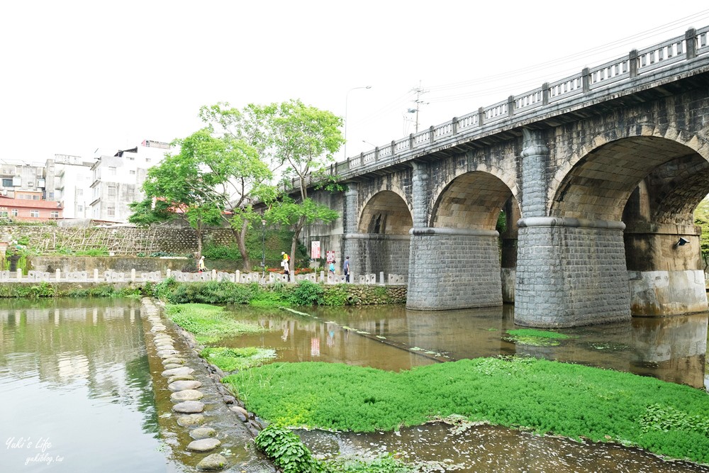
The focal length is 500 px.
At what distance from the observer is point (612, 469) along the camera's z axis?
6.23m

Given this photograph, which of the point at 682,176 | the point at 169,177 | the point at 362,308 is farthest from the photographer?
the point at 169,177

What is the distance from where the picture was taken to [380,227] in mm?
33375

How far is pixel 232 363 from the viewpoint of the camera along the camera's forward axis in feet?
36.7

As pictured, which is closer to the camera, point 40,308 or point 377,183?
point 40,308

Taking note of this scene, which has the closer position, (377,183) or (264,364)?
(264,364)

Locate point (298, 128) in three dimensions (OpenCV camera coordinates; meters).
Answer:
(-3.65, -7.12, 32.97)

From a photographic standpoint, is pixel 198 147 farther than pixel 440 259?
Yes

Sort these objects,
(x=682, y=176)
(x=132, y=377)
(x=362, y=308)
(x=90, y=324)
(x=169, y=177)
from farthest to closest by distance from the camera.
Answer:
(x=169, y=177)
(x=362, y=308)
(x=682, y=176)
(x=90, y=324)
(x=132, y=377)

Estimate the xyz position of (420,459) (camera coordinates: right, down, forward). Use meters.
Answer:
(0.85, 2.86, 6.45)

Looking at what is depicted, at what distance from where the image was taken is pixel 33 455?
6.43m

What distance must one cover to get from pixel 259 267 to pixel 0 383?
91.4 ft

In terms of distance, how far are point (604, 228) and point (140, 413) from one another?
18541 millimetres

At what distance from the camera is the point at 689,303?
23.6 meters

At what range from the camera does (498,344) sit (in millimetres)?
15867

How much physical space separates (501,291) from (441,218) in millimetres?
5950

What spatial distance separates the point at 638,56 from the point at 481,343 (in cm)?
1012

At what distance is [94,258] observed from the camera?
34.1 m

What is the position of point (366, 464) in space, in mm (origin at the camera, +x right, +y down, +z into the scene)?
(151, 2784, 6129)

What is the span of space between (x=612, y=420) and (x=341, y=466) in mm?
4364

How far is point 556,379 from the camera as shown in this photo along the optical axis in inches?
387

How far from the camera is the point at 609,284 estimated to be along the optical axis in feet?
66.2

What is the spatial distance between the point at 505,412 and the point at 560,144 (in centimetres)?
1326
